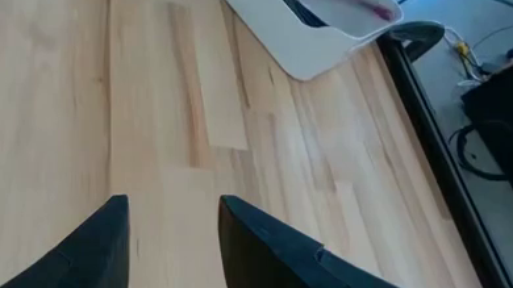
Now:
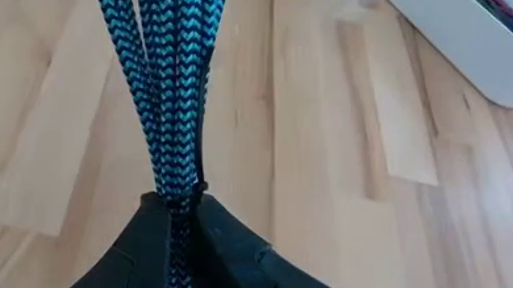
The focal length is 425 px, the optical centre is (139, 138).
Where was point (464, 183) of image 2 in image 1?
[267, 145]
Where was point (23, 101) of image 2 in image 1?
out of view
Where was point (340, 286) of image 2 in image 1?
[166, 245]
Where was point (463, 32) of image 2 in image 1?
[267, 16]
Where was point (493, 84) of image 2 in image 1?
[290, 61]
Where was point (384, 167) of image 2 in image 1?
[205, 138]
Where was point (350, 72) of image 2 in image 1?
[179, 53]
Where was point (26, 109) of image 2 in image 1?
out of view
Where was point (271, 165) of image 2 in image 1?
[108, 144]
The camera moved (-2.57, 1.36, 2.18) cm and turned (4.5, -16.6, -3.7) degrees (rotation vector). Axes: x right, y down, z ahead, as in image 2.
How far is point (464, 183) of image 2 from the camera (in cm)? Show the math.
Match in image 1: (267, 145)
Lens distortion: too large to triangulate
Depth ≈ 33.4 cm
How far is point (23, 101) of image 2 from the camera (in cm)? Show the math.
Match in image 1: out of view, so can't triangulate
Depth ≈ 31.4 cm
